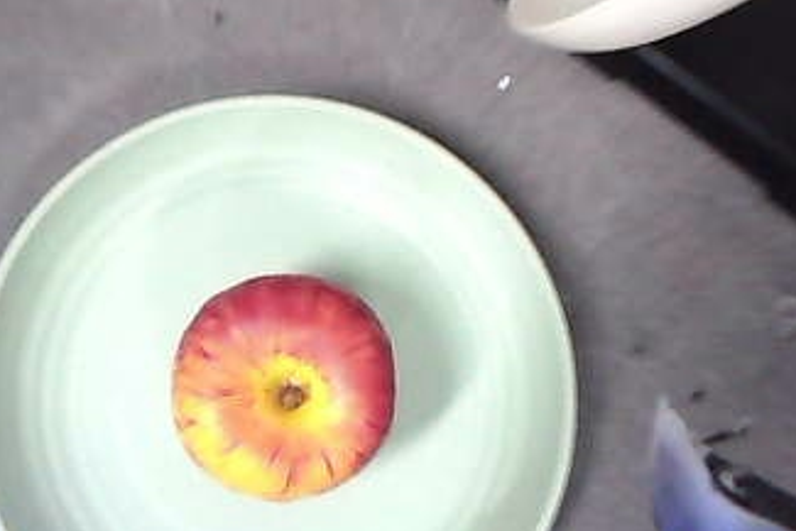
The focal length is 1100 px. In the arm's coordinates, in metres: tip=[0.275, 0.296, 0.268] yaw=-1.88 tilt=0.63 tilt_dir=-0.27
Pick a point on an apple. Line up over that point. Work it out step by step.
Apple: pixel (285, 385)
Going straight down, the gripper lands at: (294, 504)
Gap right in the picture ≈ -0.003 m
Gap up in the picture ≈ 0.035 m
Picture right, in the arm's axes = (cos(yaw), sin(yaw)) = (cos(-1.88), sin(-1.88)) = (-0.304, -0.953)
Picture up, in the arm's axes = (-sin(yaw), cos(yaw)) = (0.953, -0.304)
Move = gap right × picture right + gap up × picture up = -0.003 × (-0.304, -0.953) + 0.035 × (0.953, -0.304) = (0.034, -0.008) m
Goal = tip + move = (0.275, 0.296) + (0.034, -0.008) = (0.309, 0.288) m
Length of the move = √(0.034² + (-0.008)²) = 0.035 m
Already lined up (within 0.02 m)? 0.035 ≥ 0.02, so no
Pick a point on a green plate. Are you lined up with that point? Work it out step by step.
Green plate: pixel (94, 475)
Going straight down, the gripper lands at: (294, 504)
Gap right in the picture ≈ -0.069 m
Gap up in the picture ≈ 0.010 m
Picture right, in the arm's axes = (cos(yaw), sin(yaw)) = (cos(-1.88), sin(-1.88)) = (-0.304, -0.953)
Picture up, in the arm's axes = (-sin(yaw), cos(yaw)) = (0.953, -0.304)
Move = gap right × picture right + gap up × picture up = -0.069 × (-0.304, -0.953) + 0.010 × (0.953, -0.304) = (0.031, 0.063) m
Goal = tip + move = (0.275, 0.296) + (0.031, 0.063) = (0.306, 0.359) m
Length of the move = √(0.031² + 0.063²) = 0.070 m
Lined up (within 0.02 m)? 0.070 ≥ 0.02, so no
